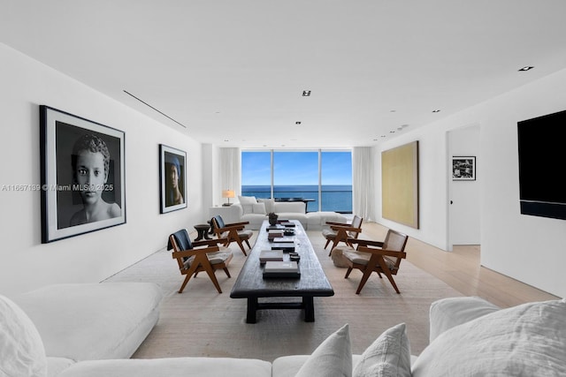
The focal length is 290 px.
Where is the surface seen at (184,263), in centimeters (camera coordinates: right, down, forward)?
(-125, 95, 362)

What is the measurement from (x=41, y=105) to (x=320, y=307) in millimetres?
3522

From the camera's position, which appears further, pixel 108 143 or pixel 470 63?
pixel 108 143

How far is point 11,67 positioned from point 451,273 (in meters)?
5.71

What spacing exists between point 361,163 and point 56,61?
28.1 feet

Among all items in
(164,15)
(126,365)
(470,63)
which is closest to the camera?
(126,365)

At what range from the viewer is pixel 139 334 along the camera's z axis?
2.19 meters

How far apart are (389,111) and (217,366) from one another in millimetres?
4710

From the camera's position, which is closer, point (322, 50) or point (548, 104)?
point (322, 50)

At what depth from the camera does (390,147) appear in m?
8.37

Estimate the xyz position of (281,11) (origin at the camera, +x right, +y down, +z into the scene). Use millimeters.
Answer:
(-10, -1278, 2061)

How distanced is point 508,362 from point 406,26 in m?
2.38

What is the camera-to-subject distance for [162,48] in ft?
8.46

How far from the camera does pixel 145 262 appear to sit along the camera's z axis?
15.5 feet

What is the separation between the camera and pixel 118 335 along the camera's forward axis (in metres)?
1.85

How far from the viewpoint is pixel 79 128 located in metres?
3.37

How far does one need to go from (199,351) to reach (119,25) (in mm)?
2628

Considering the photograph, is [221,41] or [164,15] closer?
[164,15]

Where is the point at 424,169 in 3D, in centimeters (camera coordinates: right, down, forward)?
(313, -43, 629)

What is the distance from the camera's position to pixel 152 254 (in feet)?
17.2

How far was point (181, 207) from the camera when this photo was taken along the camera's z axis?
270 inches

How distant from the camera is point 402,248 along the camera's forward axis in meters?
3.41

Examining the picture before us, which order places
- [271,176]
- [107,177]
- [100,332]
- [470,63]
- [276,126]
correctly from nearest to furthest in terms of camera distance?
1. [100,332]
2. [470,63]
3. [107,177]
4. [276,126]
5. [271,176]
